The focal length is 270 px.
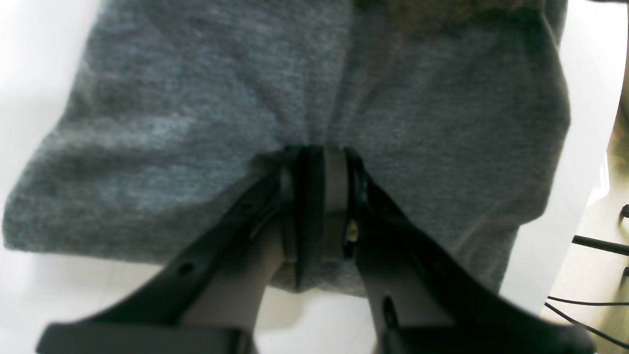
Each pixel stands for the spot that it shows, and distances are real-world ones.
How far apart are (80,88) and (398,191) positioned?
129 millimetres

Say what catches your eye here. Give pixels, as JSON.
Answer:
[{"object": "t-shirt", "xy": [196, 123]}]

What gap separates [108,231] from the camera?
0.330 feet

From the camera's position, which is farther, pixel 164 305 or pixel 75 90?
pixel 75 90

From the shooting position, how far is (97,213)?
99 millimetres

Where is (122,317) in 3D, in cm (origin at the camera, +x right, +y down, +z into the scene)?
(-3.7, 2.5, 4.9)

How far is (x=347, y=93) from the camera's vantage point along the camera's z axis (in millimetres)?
111

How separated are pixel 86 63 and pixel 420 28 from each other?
0.438 ft

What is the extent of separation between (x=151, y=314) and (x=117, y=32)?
9.8 cm

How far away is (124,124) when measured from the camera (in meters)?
0.09

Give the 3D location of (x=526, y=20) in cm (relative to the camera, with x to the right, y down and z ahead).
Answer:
(10.1, -7.8, 12.9)

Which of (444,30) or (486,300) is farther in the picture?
(444,30)

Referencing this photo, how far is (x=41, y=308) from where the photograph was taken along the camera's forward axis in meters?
0.10

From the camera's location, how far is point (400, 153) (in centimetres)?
12.1

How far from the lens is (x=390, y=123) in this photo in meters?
0.12

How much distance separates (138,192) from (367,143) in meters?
0.09

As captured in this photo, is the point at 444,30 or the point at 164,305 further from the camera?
the point at 444,30

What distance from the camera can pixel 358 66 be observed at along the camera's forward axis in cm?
11.0
